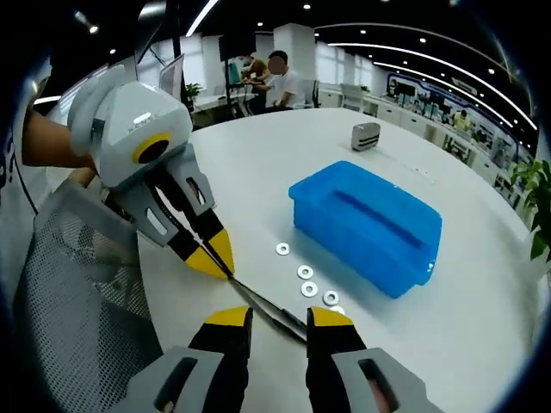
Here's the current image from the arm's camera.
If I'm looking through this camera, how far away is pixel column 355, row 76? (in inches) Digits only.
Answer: 143.8
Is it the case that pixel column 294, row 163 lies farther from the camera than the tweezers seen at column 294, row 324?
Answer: yes
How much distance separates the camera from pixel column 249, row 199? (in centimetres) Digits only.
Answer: 27.2
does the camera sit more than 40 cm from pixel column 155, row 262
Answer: no
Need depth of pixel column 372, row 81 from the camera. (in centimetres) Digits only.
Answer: 370.8
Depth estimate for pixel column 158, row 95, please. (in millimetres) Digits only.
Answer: 76
